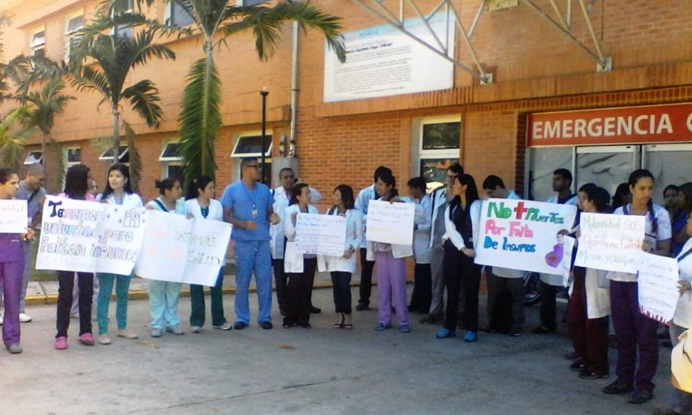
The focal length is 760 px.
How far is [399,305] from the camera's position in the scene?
8.93 m

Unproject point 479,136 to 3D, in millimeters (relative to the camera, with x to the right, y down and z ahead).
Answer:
(2125, -1132, 12062)

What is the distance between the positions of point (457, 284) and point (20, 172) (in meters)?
20.9

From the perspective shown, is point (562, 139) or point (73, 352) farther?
point (562, 139)

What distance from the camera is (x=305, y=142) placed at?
1537cm

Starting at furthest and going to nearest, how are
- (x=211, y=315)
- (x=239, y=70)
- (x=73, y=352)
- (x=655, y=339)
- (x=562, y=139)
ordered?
(x=239, y=70)
(x=562, y=139)
(x=211, y=315)
(x=73, y=352)
(x=655, y=339)

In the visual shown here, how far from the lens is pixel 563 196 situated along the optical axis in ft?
30.2

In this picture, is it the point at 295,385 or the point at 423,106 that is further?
the point at 423,106

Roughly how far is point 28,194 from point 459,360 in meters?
5.10

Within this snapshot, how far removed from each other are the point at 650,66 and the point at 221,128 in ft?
34.5

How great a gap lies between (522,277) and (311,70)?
773 cm

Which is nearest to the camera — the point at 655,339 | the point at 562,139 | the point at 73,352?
the point at 655,339

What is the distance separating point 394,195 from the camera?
920 cm

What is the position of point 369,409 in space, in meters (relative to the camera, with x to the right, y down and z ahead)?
(0.18, 1.54, 5.77)

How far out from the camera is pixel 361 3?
10.5m

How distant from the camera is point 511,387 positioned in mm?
6527

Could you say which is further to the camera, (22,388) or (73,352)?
(73,352)

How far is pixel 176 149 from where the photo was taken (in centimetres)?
1927

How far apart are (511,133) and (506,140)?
148 millimetres

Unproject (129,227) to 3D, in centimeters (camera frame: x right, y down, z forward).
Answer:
(-224, 21, 779)

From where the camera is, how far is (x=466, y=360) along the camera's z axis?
7.52 m

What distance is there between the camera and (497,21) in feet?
38.4

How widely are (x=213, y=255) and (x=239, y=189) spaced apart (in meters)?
0.83
